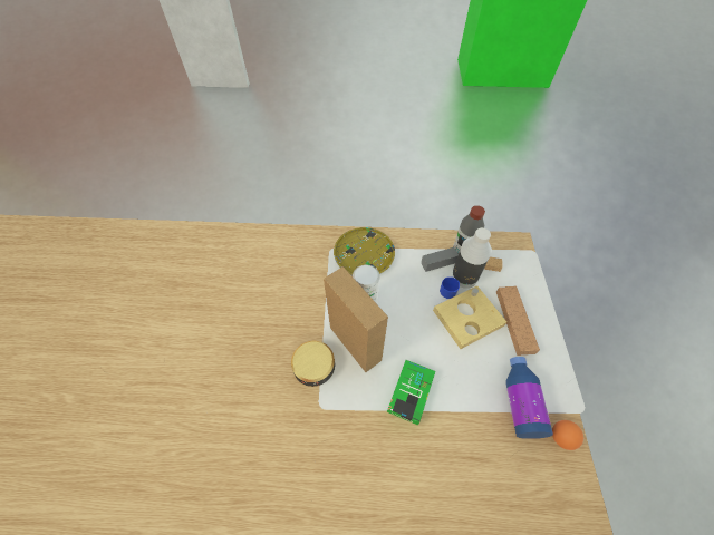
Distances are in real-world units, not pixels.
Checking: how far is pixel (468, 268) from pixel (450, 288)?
8cm
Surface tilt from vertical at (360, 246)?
90 degrees
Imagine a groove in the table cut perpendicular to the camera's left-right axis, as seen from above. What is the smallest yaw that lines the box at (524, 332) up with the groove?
4 degrees
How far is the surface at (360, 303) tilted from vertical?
90 degrees
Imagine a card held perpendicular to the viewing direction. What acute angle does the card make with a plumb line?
56 degrees
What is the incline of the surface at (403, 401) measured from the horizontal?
0 degrees
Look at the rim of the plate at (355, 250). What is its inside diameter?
14cm
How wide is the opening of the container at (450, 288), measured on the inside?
4cm
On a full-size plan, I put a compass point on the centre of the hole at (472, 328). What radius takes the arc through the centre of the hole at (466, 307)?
5cm
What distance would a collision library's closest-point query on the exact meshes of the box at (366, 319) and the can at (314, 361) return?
3cm
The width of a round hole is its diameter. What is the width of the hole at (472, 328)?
3cm
